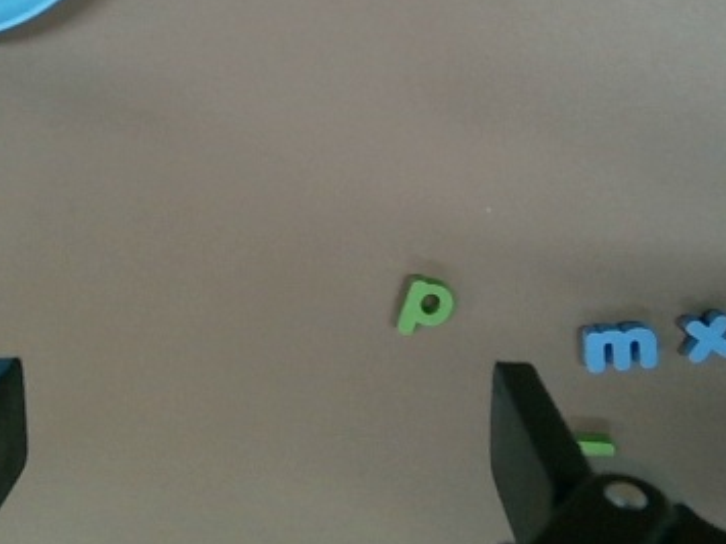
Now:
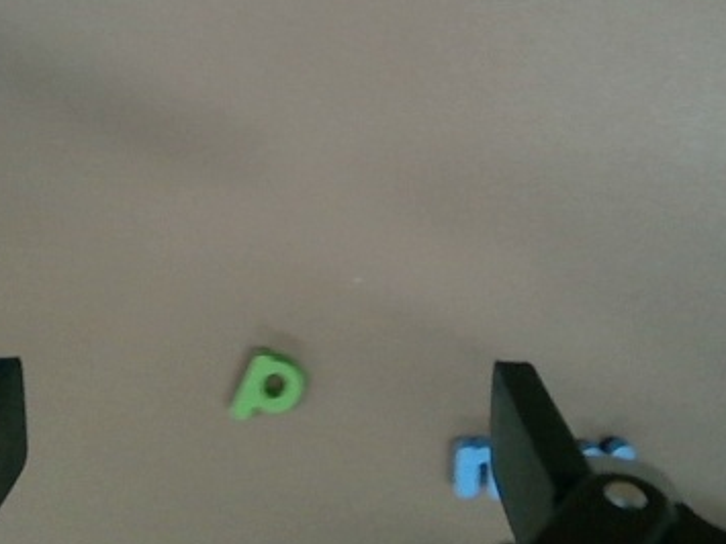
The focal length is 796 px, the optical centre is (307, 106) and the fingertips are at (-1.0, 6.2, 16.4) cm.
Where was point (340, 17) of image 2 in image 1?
out of view
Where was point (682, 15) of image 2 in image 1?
out of view
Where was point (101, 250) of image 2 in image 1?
[272, 212]
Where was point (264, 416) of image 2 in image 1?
[424, 329]
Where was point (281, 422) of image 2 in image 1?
[439, 331]
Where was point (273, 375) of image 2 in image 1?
[427, 295]
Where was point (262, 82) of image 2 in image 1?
[390, 58]
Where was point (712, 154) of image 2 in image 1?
out of view
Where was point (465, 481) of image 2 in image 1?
[594, 360]
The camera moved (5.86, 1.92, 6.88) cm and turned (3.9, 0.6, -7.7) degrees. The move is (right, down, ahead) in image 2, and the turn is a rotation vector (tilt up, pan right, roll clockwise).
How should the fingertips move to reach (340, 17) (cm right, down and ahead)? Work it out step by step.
Same point in image 1: out of view, so can't triangulate
Estimated depth ≈ 32.5 cm
Right of the camera = (x - centre x) · depth / focal length = (340 - 307) · 32.5 / 796 = 1.3 cm
Down from the camera = (y - centre y) · depth / focal length = (17 - 106) · 32.5 / 796 = -3.6 cm
Offset = (right, down, depth) - fingertips = (1.3, -3.6, 32.5) - (-1.0, 6.2, 16.4) = (2.3, -9.8, 16.1) cm
Would the fingertips close on that exact spot? no
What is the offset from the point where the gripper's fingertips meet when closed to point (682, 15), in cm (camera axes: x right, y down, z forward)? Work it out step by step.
Same point in image 1: out of view, so can't triangulate
Estimated depth ≈ 31.6 cm
Right of the camera = (x - centre x) · depth / focal length = (682 - 307) · 31.6 / 796 = 14.9 cm
Down from the camera = (y - centre y) · depth / focal length = (15 - 106) · 31.6 / 796 = -3.6 cm
Offset = (right, down, depth) - fingertips = (14.9, -3.6, 31.6) - (-1.0, 6.2, 16.4) = (15.9, -9.8, 15.2) cm
Would the fingertips close on that exact spot? no
